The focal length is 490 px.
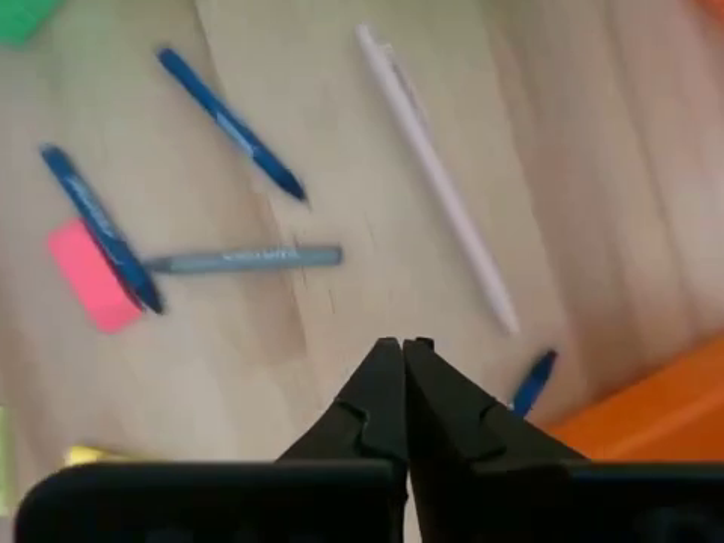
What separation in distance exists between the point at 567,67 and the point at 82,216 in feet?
0.720

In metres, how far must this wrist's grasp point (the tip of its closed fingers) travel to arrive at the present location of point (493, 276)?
0.112

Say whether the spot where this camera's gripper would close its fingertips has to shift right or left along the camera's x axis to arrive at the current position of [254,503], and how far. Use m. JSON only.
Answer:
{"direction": "left", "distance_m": 0.018}

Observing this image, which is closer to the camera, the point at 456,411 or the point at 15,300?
the point at 456,411

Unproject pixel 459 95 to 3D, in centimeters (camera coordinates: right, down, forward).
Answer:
(4.1, -7.5, 20.9)

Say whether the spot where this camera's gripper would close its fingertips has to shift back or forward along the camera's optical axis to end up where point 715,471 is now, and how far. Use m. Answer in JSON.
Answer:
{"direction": "back", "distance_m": 0.073}

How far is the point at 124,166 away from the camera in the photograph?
0.217m

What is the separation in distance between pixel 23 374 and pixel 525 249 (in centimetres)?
23.4

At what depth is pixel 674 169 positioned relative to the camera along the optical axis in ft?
0.674

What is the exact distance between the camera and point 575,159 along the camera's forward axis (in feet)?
0.680

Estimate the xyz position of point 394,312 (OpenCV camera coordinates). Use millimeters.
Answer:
(14, 18, 213)

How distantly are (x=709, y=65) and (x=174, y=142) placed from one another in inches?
9.04

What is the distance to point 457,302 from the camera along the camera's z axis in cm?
21.2

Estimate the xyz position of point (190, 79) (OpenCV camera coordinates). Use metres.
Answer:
(-0.073, -0.082, 0.208)

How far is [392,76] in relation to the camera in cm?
20.9

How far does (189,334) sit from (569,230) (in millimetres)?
172

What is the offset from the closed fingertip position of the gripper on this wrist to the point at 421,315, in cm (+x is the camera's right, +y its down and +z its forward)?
(1.6, 0.0, 10.4)

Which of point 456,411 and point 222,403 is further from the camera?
point 222,403

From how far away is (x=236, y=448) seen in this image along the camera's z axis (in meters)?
0.219

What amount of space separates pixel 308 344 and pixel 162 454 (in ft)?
0.279

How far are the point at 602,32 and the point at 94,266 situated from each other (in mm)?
241

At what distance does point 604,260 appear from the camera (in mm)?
208

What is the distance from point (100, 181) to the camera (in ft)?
0.713

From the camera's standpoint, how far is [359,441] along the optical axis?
0.203 ft
